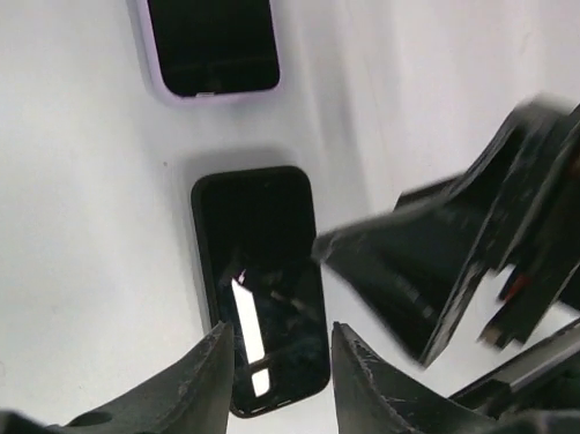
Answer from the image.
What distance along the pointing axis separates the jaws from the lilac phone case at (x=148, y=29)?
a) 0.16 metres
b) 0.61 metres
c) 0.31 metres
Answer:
a
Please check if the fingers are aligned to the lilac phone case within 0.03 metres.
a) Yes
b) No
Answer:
b
